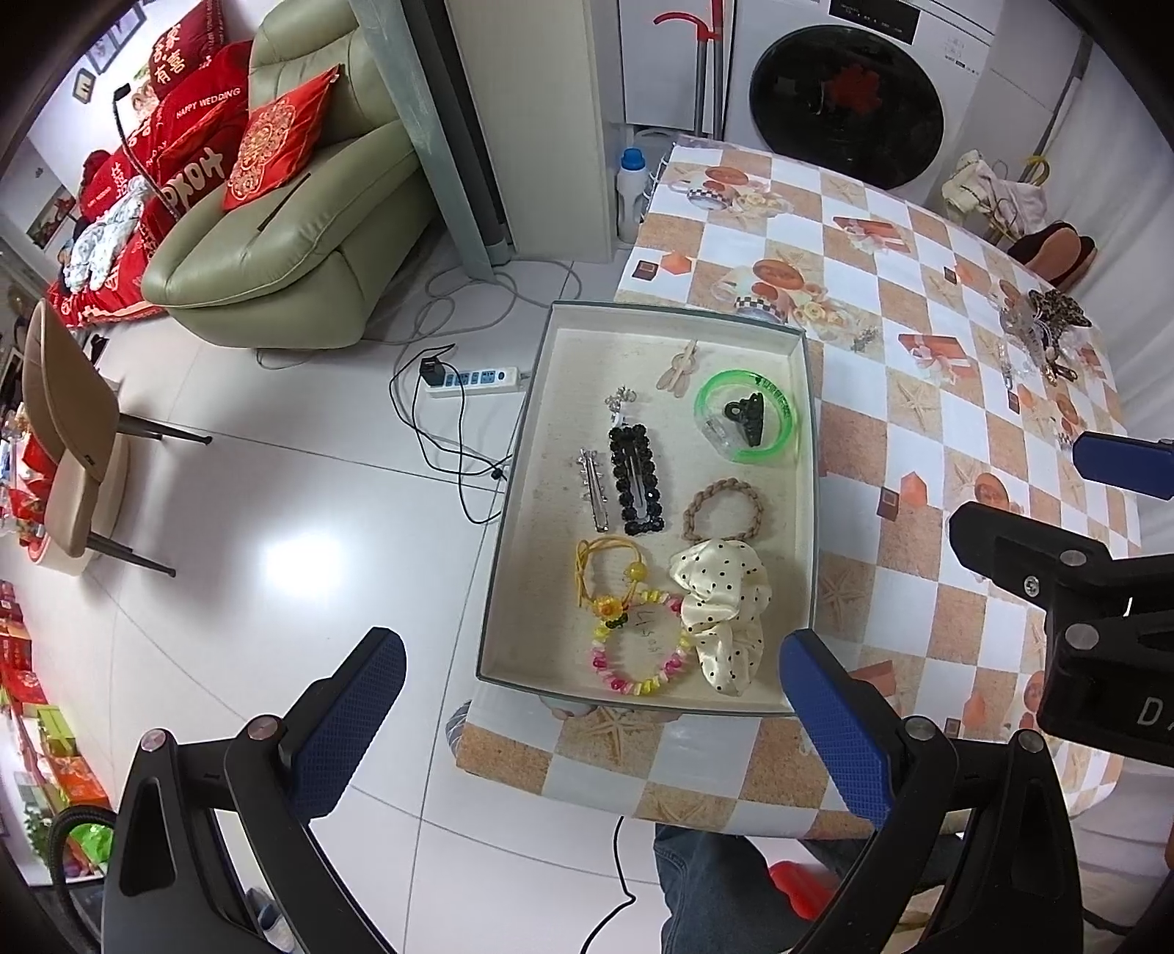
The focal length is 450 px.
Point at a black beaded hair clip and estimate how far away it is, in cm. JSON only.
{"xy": [633, 468], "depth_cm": 31.9}
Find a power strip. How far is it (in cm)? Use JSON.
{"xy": [491, 379], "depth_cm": 99.2}
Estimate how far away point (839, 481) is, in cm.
31.9
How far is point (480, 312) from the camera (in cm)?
107.7
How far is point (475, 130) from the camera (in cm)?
71.1
